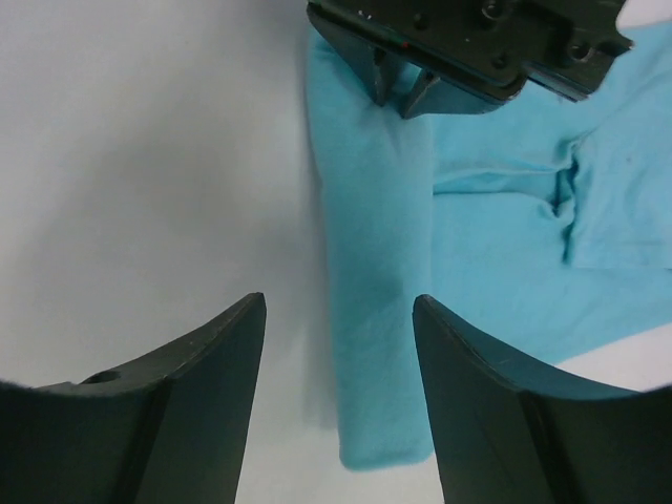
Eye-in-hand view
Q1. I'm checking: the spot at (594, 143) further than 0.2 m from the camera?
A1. Yep

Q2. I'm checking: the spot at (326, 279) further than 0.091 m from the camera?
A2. Yep

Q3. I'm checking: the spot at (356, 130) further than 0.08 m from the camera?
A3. Yep

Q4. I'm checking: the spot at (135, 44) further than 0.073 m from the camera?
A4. Yep

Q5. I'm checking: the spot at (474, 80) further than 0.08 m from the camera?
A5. Yep

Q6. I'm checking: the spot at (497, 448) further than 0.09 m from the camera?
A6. Nope

